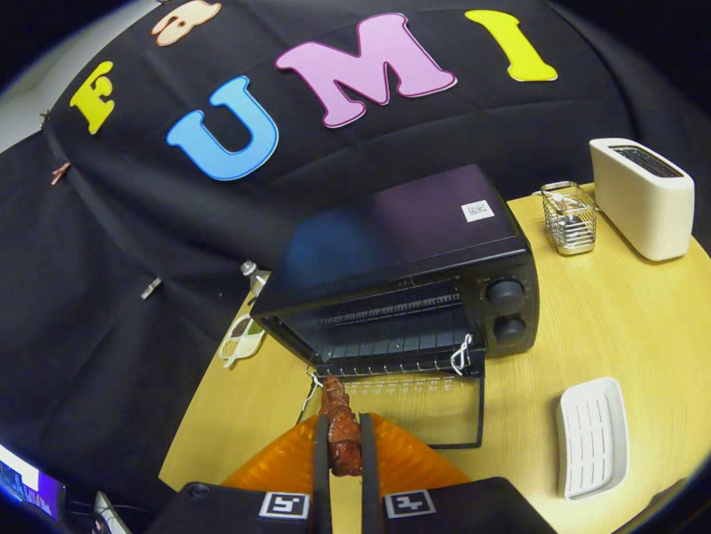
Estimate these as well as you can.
Operator: Say the depth of the orange plate at column 280, row 466. (Unit: mm)
Robot: about 79 mm
Operator: The toaster oven at column 399, row 274 vs the spot at pixel column 316, row 237, which is nearer the lens?
Robot: the toaster oven at column 399, row 274
Operator: Distance of the toaster oven at column 399, row 274 relative to the spot at pixel column 316, row 237 (mm)?
Robot: about 194 mm
Operator: i need the depth for the spot at pixel column 167, row 251
(Unit: mm)
Robot: about 929 mm
Operator: The spot at pixel column 512, row 151 and the spot at pixel column 530, row 345: which one is nearer to the camera?
Robot: the spot at pixel column 530, row 345
